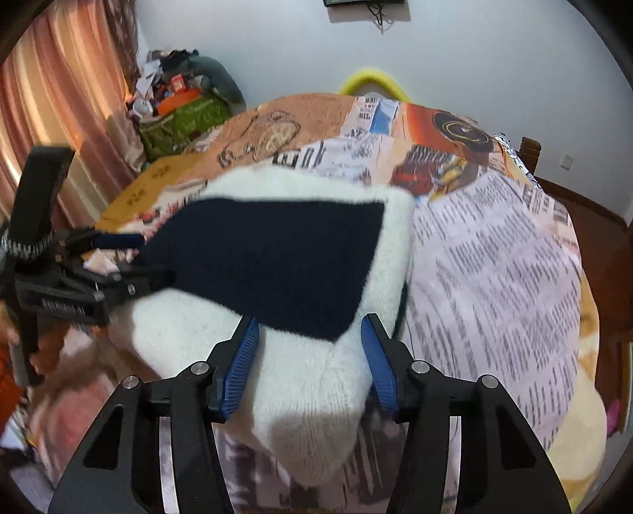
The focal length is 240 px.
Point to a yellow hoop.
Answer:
(374, 78)

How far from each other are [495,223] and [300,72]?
1.440m

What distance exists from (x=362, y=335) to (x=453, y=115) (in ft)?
2.012

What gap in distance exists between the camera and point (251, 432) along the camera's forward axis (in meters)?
0.091

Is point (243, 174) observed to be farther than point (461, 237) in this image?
Yes

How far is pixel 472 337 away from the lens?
0.136m

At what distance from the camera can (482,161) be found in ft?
1.105

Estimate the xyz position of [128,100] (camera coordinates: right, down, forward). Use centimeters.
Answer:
(-135.8, -122.3, 114.5)

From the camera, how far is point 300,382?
0.329 ft

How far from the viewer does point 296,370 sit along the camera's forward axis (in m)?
0.105

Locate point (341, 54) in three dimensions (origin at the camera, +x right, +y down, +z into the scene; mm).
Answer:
(172, -1113, 950)

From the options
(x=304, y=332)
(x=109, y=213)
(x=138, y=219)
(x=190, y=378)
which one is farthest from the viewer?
(x=109, y=213)

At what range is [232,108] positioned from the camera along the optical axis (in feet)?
4.720

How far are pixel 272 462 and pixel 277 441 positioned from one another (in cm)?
5.3

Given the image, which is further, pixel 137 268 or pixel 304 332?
pixel 137 268

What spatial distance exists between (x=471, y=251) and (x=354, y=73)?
132.7 centimetres

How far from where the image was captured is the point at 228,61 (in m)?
1.144

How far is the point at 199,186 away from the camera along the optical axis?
498mm
